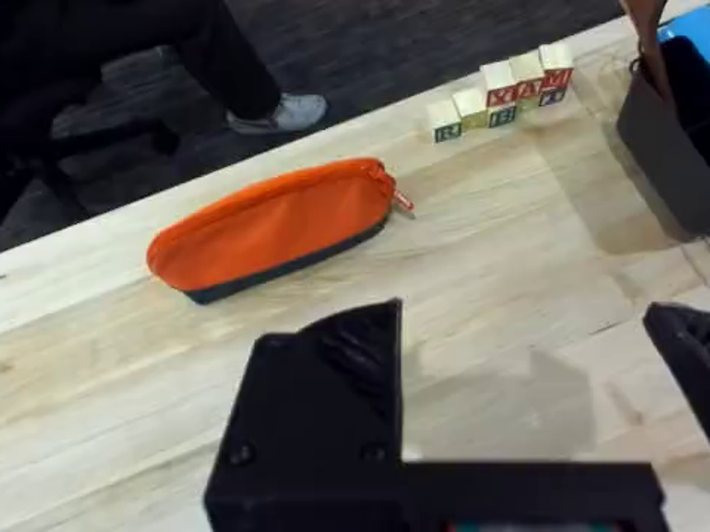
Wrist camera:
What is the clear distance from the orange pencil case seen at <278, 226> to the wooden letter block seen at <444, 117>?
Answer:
9 cm
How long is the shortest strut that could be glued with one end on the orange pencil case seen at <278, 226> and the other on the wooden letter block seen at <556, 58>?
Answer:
19 cm
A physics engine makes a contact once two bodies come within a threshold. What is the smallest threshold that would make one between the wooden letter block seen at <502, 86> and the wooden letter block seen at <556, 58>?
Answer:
3 cm
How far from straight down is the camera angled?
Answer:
20 deg
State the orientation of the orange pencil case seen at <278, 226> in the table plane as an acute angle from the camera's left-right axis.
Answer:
20 deg
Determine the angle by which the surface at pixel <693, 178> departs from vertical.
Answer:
6 deg
